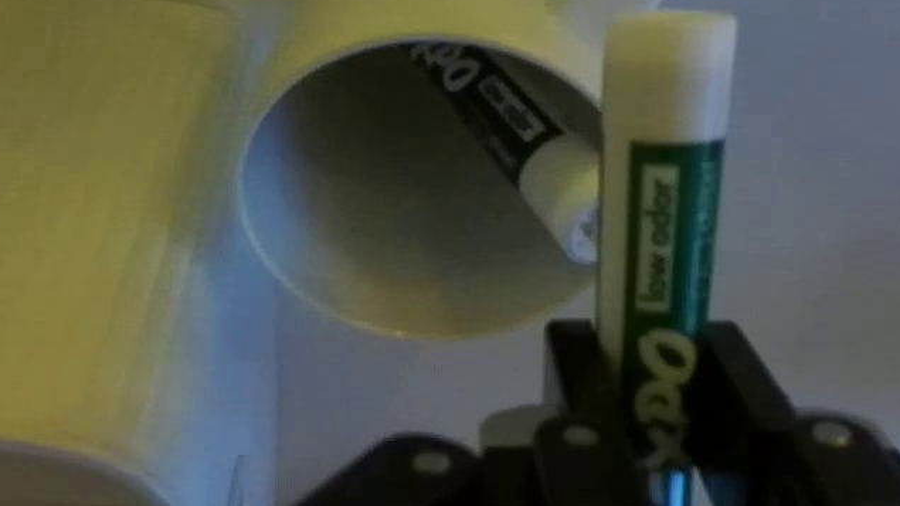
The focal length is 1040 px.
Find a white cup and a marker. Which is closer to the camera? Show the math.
White cup: pixel (400, 237), depth ≈ 25.2 cm
Marker: pixel (671, 50), depth ≈ 14.4 cm
Depths: 14.4 < 25.2
Closer to the camera: marker
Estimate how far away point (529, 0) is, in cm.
19.9
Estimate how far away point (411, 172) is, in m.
0.265
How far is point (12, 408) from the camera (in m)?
0.187
